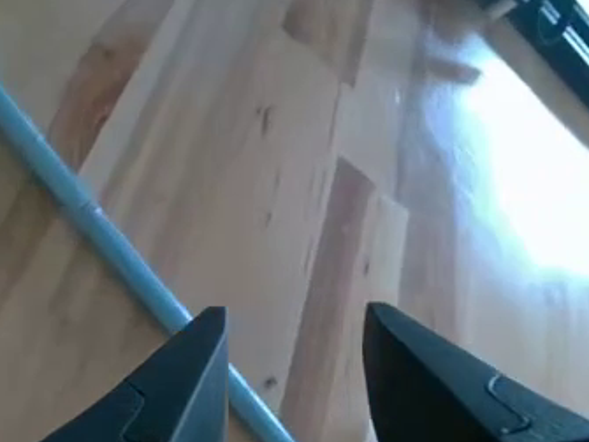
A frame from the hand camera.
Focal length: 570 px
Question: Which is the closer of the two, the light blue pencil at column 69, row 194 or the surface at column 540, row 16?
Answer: the light blue pencil at column 69, row 194

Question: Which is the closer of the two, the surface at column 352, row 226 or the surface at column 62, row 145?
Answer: the surface at column 62, row 145

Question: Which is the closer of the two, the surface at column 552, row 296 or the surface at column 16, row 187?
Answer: the surface at column 16, row 187

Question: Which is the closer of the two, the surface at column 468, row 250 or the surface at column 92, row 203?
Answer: the surface at column 92, row 203

